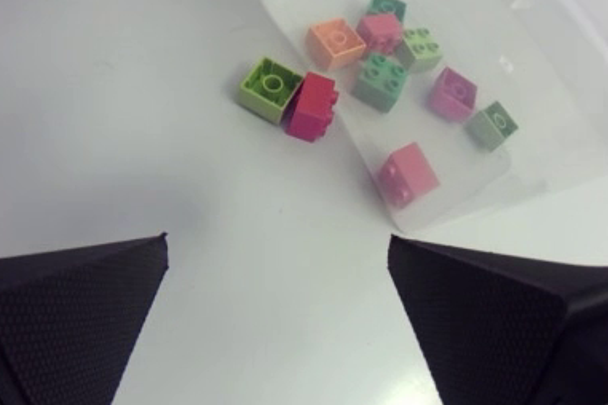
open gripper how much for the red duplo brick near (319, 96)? Maybe 1 inch.
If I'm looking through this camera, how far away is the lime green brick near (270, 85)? The lime green brick near (270, 85) sits about 9 inches away.
